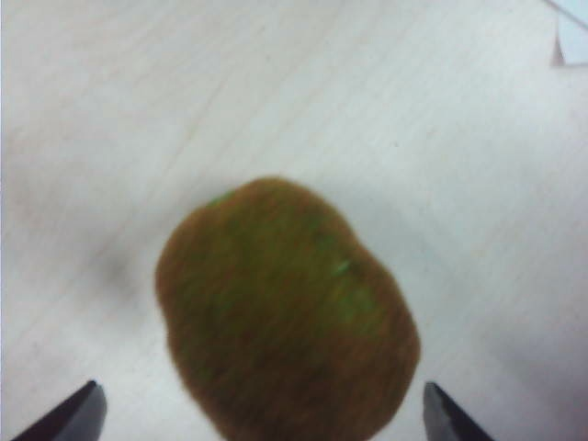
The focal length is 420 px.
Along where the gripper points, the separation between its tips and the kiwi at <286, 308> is 1.5 centimetres.
